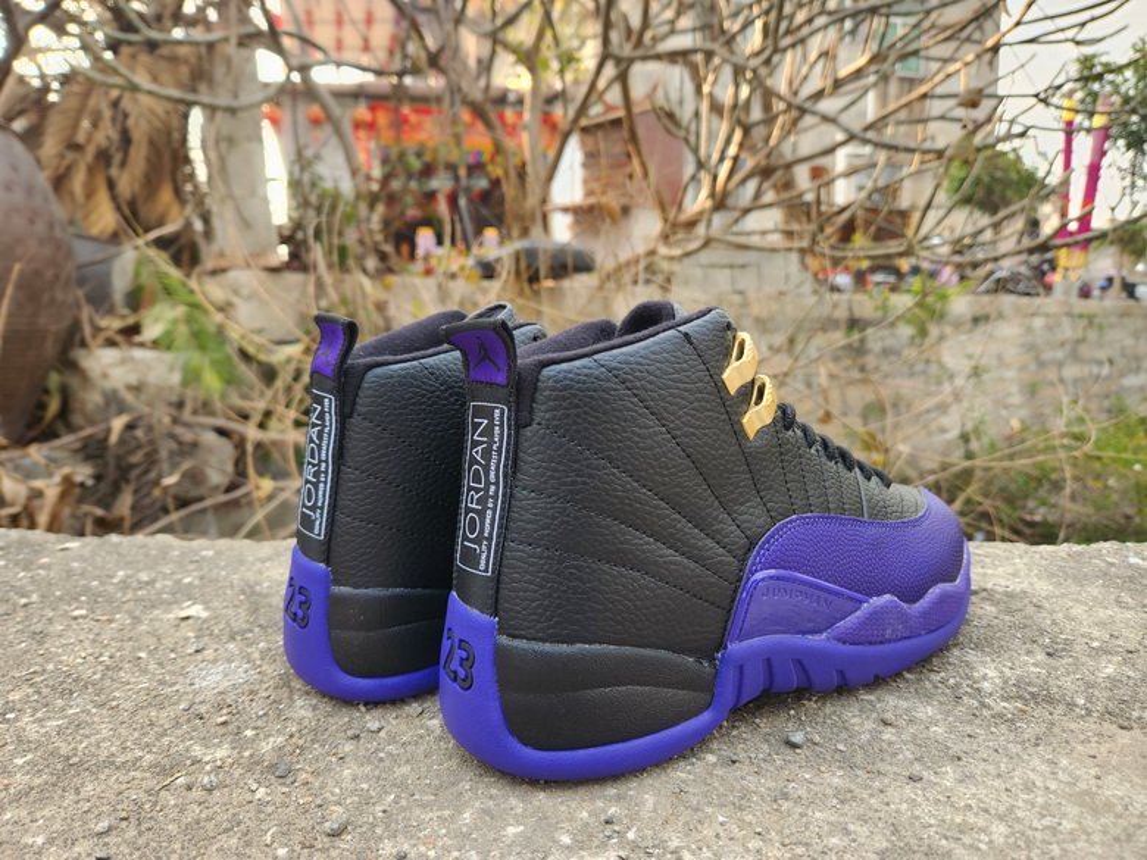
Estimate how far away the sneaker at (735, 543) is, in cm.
37.0
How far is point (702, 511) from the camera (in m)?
0.316
